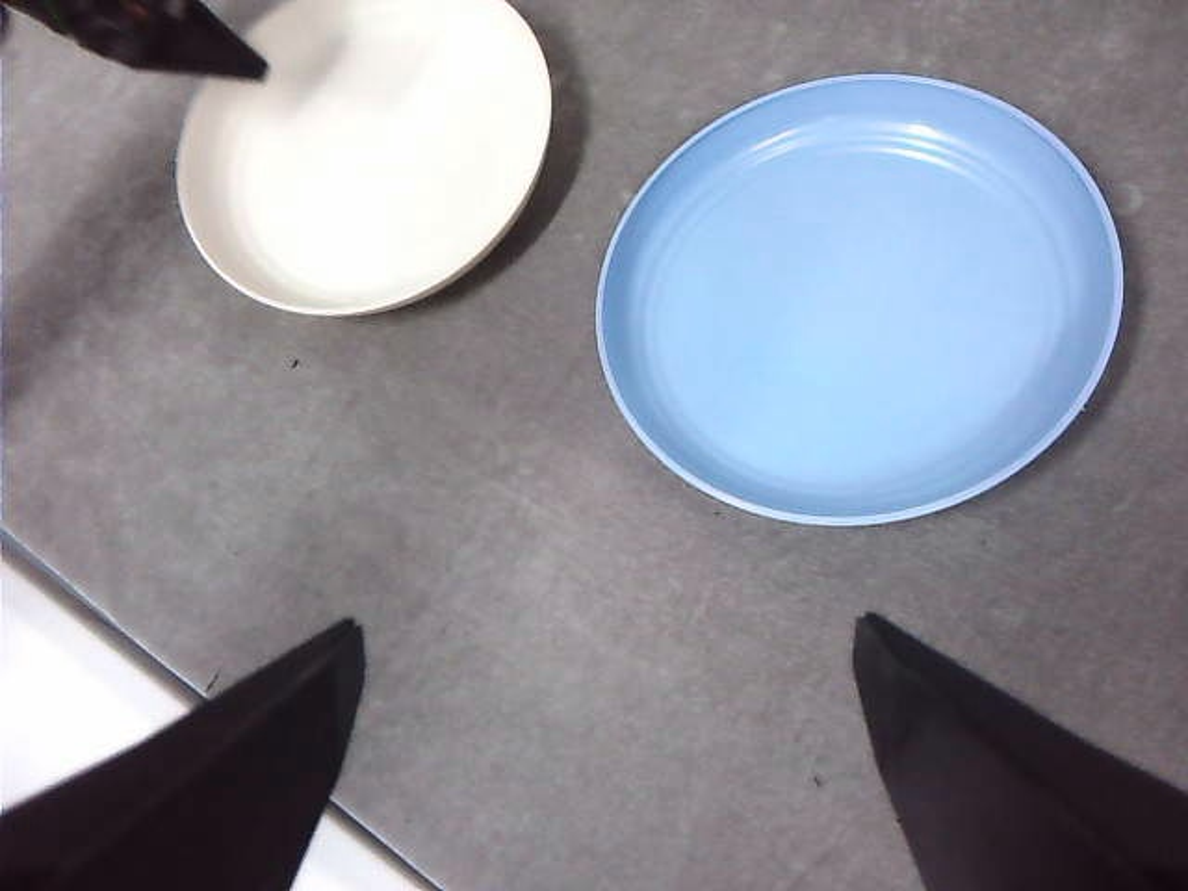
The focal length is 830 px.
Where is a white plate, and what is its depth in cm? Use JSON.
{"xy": [372, 160], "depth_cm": 45.3}
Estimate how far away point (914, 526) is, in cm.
31.9
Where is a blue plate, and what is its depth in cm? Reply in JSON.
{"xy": [862, 299], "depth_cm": 35.0}
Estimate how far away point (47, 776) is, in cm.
38.7
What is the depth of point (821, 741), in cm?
30.4
